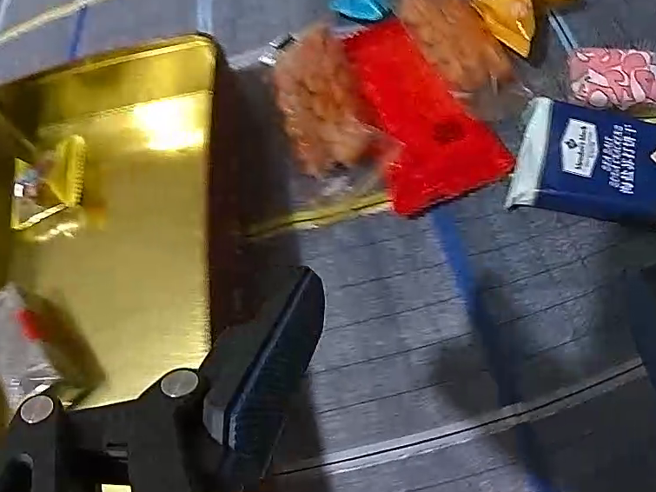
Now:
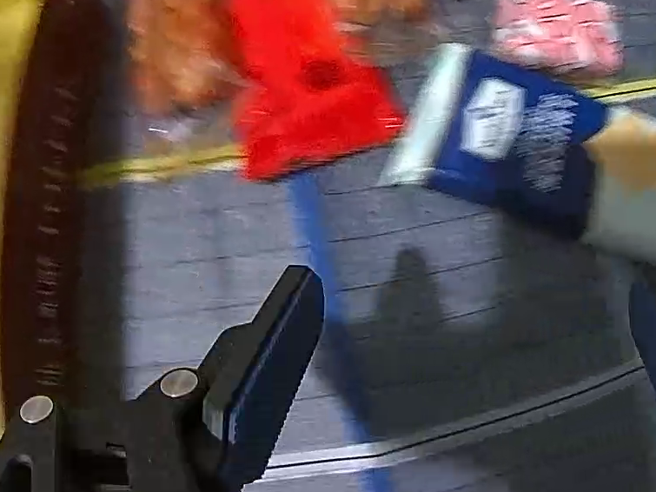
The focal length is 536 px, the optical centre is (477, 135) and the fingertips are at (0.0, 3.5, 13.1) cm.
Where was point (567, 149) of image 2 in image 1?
[635, 164]
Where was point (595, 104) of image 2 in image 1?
[654, 128]
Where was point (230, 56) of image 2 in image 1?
[374, 124]
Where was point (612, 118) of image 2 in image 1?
out of view
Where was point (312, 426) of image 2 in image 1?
[469, 397]
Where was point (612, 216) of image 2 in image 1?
out of view
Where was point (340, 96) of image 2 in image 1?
[463, 145]
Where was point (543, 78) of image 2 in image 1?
[611, 114]
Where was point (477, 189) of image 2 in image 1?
[575, 201]
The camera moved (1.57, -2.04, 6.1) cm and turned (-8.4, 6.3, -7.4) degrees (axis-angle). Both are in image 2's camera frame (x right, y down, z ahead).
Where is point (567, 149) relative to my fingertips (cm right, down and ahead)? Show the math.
Same point in image 1: (635, 164)
Lens distortion: small
With the camera's turn undone = (635, 164) rotated by (8.4, -6.3, 7.4) degrees = (573, 102)
Shift in y = 102 − 149 = -47 px
Pixels from centre = 102 − 135 = -33 px
Depth = (focal length × move down − pixels from centre × move ahead) / shift = (536 × (-2.04) − (-33) × 6.1) / (-47) = (-1093.44 − (-201.3)) / (-47) = -892.14 / (-47) = 19.0 cm
Right of the camera = (x − centre x) × depth / focal length = (567 − 477) × 19.0 / 536 = 3.2 cm
Down from the camera = (y − centre y) × depth / focal length = (149 − 135) × 19.0 / 536 = 0.5 cm
Offset = (right, down, depth) − fingertips = (3.2, 0.5, 19.0) − (0.0, 3.5, 13.1) = (3.2, -3.0, 5.9) cm
Between the fingers? no
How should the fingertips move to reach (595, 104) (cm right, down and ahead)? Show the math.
Same point in image 1: (654, 128)
Lens distortion: small
With the camera's turn undone = (654, 128) rotated by (8.4, -6.3, 7.4) degrees = (597, 69)
Shift in y = 69 − 104 = -35 px
Pixels from centre = 69 − 135 = -66 px
Depth = (focal length × move down − pixels from centre × move ahead) / shift = (536 × (-2.04) − (-66) × 6.1) / (-35) = (-1093.44 − (-402.6)) / (-35) = -690.84 / (-35) = 19.7 cm
Right of the camera = (x − centre x) × depth / focal length = (595 − 477) × 19.7 / 536 = 4.3 cm
Down from the camera = (y − centre y) × depth / focal length = (104 − 135) × 19.7 / 536 = -1.1 cm
Offset = (right, down, depth) − fingertips = (4.3, -1.1, 19.7) − (0.0, 3.5, 13.1) = (4.3, -4.6, 6.6) cm
Between the fingers? no
